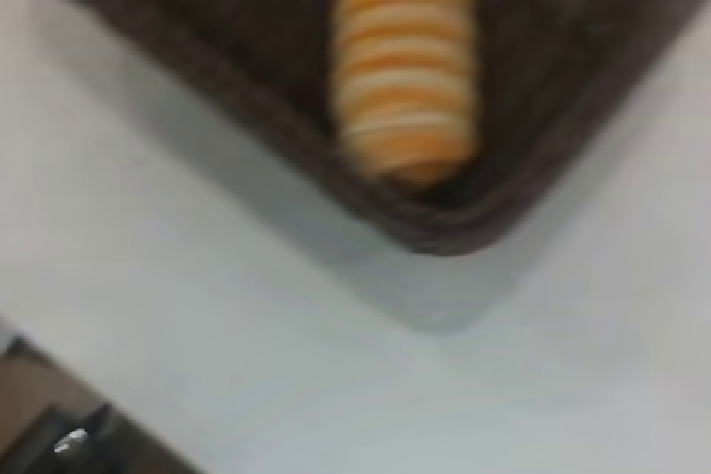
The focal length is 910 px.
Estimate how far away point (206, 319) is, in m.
0.431
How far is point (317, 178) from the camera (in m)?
0.350
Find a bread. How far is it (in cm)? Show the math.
Pixel: (407, 65)
Endpoints: (332, 89), (475, 89)
Apparent size = 475 − 332 = 143 px
Physical size ≈ 6.3 cm
Depth = focal length × physical size ÷ apparent size = 910 × 6.3 ÷ 143 = 40.1 cm
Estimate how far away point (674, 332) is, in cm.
41.6
